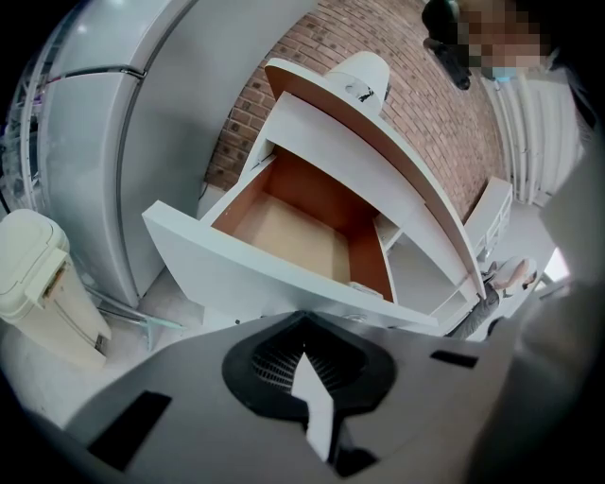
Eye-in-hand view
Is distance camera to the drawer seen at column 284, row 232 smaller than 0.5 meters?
yes
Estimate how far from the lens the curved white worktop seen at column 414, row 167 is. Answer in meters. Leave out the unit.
0.163
